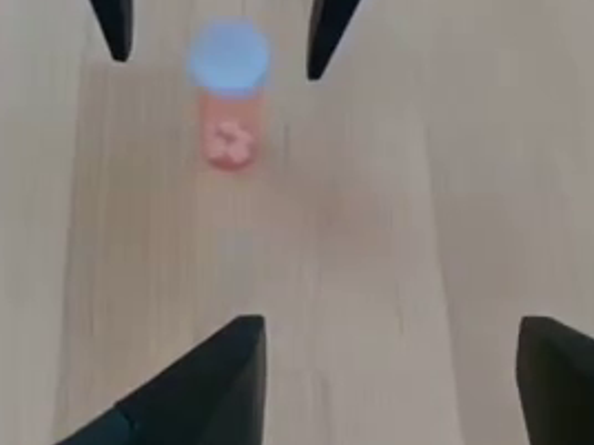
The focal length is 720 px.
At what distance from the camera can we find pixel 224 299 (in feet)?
0.876

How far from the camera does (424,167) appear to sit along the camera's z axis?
0.297 m

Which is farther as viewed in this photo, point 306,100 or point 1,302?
point 306,100

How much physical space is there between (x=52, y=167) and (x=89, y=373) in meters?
0.082

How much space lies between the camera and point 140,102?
29.6cm

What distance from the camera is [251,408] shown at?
94 mm

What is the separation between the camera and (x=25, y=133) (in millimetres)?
286

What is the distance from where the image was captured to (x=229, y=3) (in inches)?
12.60

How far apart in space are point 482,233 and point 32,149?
0.588ft

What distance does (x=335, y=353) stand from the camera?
263mm

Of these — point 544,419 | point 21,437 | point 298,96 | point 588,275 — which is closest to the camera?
point 544,419

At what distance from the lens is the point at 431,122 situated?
306 mm

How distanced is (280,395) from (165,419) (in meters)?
0.186

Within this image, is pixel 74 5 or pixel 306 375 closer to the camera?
pixel 306 375

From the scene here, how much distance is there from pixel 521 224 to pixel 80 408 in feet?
0.595

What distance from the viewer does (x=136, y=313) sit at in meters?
0.262

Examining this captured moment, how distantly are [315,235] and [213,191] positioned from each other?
43 millimetres

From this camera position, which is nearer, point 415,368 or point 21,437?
point 21,437

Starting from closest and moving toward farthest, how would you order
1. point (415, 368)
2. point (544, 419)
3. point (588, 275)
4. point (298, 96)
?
point (544, 419), point (415, 368), point (588, 275), point (298, 96)

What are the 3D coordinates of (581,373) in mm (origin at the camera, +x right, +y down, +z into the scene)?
(34, 18, 85)

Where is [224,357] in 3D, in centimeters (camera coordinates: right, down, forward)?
(-0.9, 1.7, 9.1)

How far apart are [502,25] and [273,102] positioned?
115mm

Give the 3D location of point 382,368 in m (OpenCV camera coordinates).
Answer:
(0.031, 0.053, 0.262)
